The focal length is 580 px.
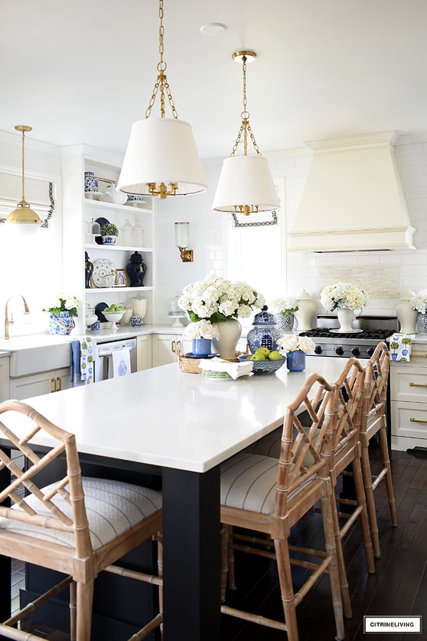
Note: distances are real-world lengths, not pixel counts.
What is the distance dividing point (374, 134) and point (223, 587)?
4.02 m

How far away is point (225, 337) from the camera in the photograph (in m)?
3.12

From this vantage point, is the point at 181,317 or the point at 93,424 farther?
the point at 181,317

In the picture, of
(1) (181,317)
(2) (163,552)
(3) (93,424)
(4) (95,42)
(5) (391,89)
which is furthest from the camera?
(1) (181,317)

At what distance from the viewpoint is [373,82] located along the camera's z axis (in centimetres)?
384

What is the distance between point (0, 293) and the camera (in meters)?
5.12

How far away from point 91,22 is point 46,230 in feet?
9.15

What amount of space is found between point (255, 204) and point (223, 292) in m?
0.50

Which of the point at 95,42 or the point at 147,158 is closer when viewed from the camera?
the point at 147,158

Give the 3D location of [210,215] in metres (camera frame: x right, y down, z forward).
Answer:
(-0.03, -1.12, 6.25)

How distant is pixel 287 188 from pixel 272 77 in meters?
2.14

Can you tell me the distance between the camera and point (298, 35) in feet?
10.2

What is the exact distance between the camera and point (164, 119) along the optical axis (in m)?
2.29

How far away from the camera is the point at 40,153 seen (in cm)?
527

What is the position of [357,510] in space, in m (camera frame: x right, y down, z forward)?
(0.67, 0.89, 2.72)

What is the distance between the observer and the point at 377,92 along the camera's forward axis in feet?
13.3

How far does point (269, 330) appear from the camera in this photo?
320 centimetres

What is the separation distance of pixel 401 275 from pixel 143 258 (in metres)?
2.83

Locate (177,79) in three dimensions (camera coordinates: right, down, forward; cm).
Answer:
(-23, -154, 374)

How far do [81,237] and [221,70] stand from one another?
2.39m

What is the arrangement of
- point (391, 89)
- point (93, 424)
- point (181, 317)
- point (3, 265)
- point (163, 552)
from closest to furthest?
point (163, 552) < point (93, 424) < point (391, 89) < point (3, 265) < point (181, 317)

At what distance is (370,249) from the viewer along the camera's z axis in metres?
5.05
